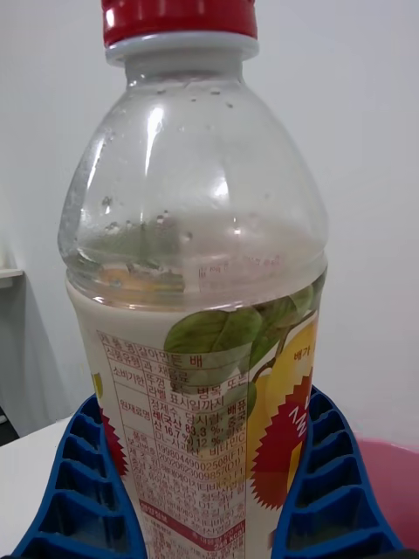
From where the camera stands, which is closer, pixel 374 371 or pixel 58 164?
pixel 374 371

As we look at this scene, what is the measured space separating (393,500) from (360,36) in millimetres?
427

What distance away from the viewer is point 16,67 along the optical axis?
926 mm

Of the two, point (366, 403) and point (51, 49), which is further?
point (51, 49)

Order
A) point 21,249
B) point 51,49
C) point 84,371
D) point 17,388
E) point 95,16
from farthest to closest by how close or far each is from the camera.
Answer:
point 17,388 → point 21,249 → point 84,371 → point 51,49 → point 95,16

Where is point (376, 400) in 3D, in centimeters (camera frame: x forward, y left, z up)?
(37.8, -19.0, -13.1)

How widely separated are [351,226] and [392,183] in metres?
0.06

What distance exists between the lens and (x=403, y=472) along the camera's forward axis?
0.29m

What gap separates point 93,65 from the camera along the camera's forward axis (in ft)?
2.15

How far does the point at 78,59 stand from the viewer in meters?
0.69

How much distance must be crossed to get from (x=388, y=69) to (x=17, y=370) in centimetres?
181.3

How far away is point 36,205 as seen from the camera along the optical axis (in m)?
1.01

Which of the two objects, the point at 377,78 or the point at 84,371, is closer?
the point at 377,78

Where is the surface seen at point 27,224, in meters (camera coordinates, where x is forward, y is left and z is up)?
(1.102, 0.577, 0.188)

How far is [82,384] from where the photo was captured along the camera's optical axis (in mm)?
1035

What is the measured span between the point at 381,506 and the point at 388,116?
1.171ft

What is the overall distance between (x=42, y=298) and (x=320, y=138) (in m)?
1.05

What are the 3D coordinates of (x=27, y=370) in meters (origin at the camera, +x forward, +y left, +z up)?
(1.491, 0.781, -0.388)

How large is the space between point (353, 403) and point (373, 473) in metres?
0.10

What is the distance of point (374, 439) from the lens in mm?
306

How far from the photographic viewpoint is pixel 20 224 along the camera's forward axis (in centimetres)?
115.6

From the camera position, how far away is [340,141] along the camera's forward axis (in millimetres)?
355

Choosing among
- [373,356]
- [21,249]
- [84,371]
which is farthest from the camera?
[21,249]
